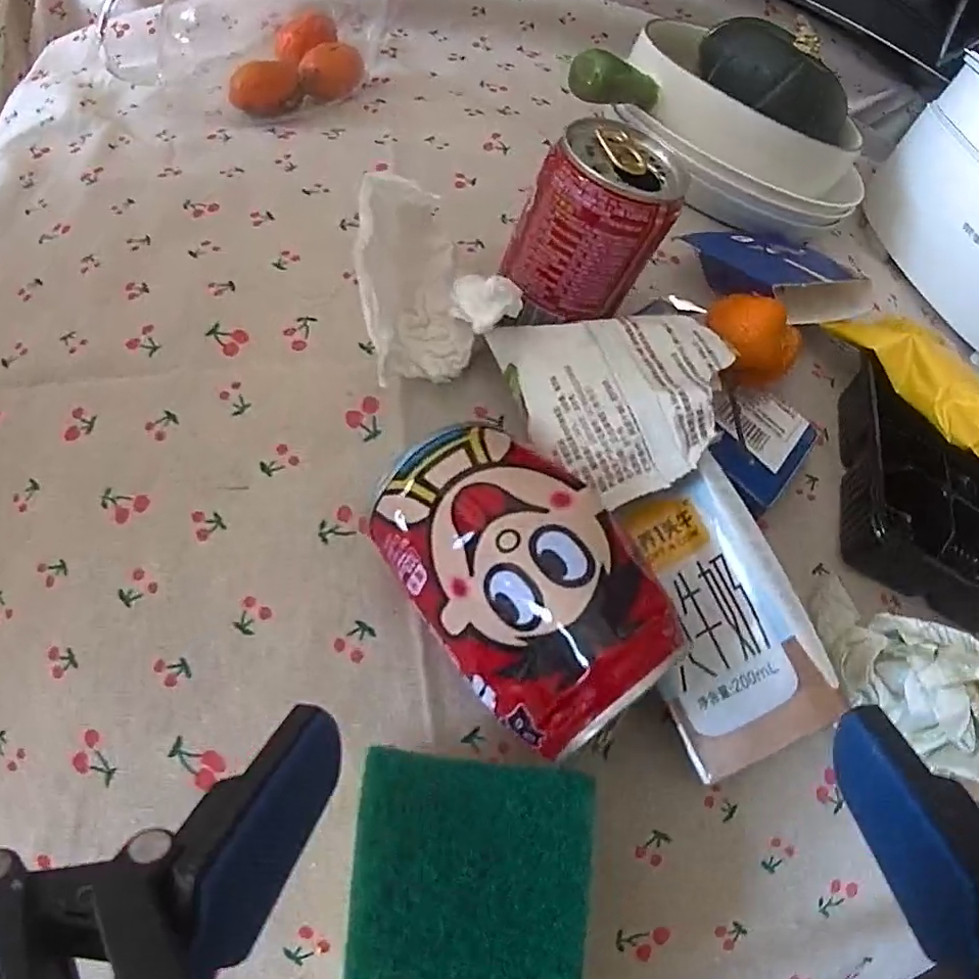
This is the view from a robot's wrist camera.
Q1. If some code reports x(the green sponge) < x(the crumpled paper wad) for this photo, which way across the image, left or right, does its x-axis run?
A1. right

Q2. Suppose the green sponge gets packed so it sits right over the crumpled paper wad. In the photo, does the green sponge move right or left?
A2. right

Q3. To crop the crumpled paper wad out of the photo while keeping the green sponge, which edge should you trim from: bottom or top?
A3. top

